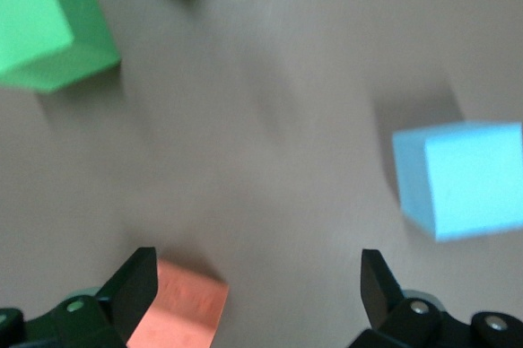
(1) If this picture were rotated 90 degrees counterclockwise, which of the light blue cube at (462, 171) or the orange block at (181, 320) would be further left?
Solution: the light blue cube
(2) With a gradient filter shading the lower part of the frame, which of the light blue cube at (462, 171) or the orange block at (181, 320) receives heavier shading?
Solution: the orange block
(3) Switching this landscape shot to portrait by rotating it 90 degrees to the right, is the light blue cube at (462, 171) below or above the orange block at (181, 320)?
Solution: below
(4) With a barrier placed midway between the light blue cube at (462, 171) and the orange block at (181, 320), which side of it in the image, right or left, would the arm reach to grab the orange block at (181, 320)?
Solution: left
